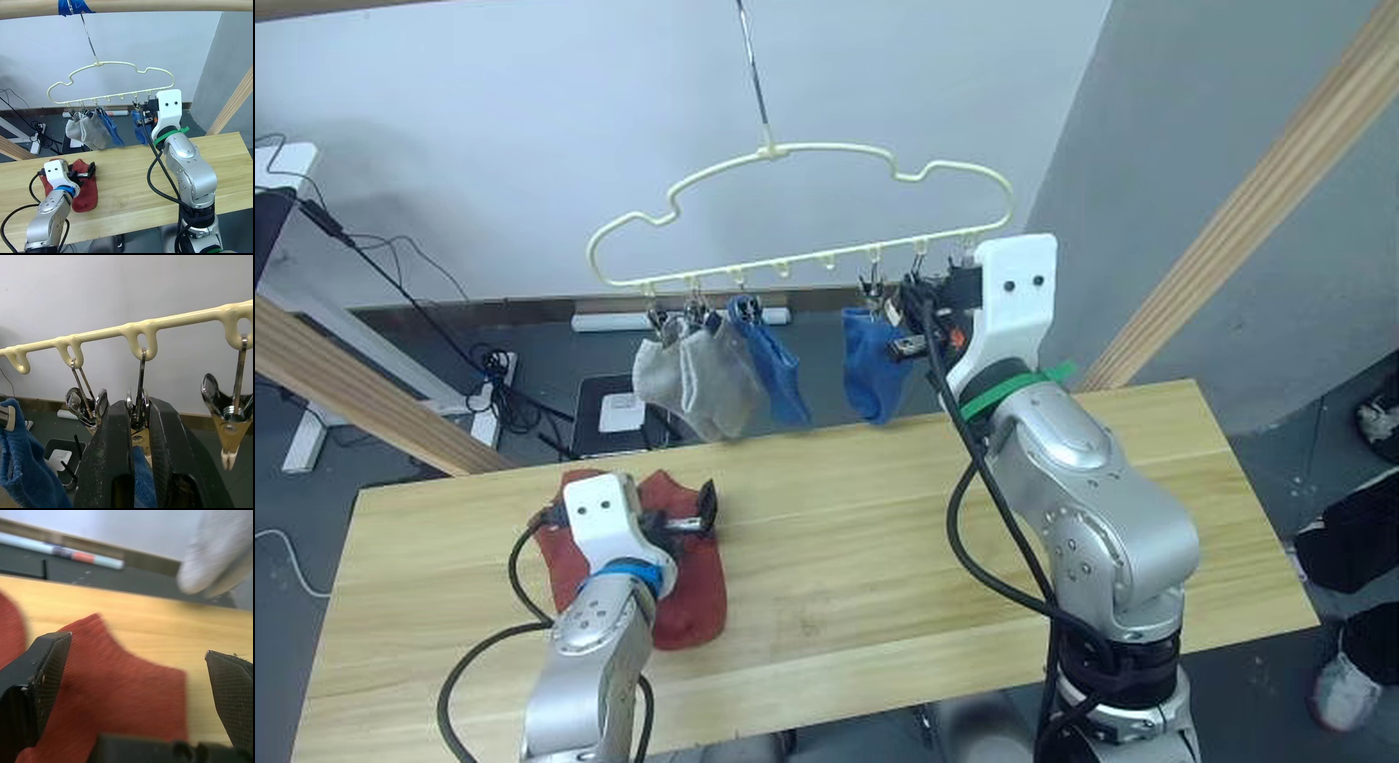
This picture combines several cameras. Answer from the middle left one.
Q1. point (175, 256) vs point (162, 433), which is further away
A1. Point (175, 256)

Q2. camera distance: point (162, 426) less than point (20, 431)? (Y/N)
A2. Y

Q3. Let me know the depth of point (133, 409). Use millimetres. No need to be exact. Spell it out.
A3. One hundred four millimetres

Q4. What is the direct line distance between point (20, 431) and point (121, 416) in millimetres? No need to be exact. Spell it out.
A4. One hundred forty millimetres

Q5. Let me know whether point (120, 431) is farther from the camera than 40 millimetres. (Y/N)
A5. Y

